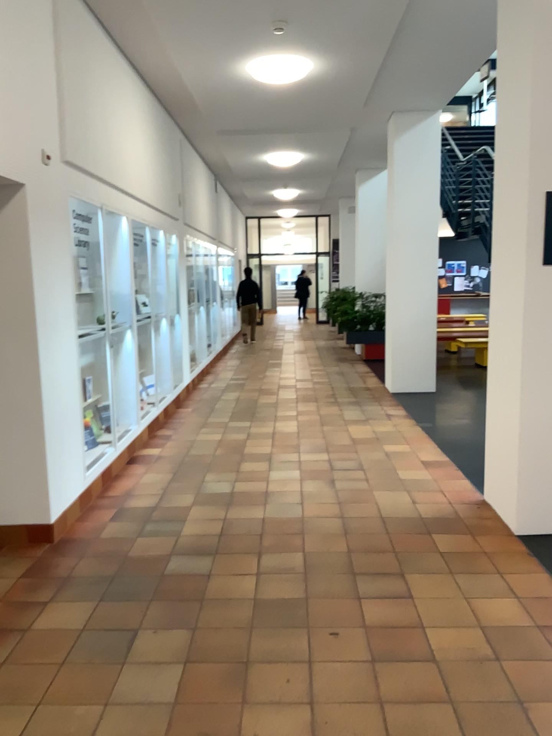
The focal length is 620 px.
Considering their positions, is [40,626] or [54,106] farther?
[54,106]

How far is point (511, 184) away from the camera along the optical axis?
358cm

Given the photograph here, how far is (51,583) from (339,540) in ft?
5.18

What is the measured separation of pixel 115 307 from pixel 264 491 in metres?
1.91

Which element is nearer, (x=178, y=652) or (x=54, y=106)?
(x=178, y=652)

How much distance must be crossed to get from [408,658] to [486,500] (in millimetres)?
1803

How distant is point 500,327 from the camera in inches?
150

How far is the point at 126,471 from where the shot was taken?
489cm

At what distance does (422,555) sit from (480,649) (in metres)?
0.86

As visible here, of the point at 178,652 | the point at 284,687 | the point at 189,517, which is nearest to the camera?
the point at 284,687

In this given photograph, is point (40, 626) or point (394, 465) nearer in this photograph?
point (40, 626)

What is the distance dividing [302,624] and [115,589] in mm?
974

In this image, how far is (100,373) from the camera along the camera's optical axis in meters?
4.75

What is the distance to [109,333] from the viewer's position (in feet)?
16.0

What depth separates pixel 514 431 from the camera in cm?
373

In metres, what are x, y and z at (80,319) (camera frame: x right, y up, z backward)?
(-1.39, 0.29, -4.41)

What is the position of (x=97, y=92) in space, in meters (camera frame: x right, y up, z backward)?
(-1.28, 1.93, -4.44)

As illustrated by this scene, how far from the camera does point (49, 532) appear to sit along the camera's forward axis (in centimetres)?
373

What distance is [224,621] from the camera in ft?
9.10

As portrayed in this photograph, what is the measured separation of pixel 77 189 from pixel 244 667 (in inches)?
123

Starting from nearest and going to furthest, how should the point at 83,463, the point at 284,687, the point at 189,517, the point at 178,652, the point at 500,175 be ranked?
the point at 284,687, the point at 178,652, the point at 500,175, the point at 189,517, the point at 83,463

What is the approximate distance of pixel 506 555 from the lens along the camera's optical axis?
11.1 feet

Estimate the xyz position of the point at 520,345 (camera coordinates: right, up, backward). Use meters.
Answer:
(1.48, 0.09, -3.72)
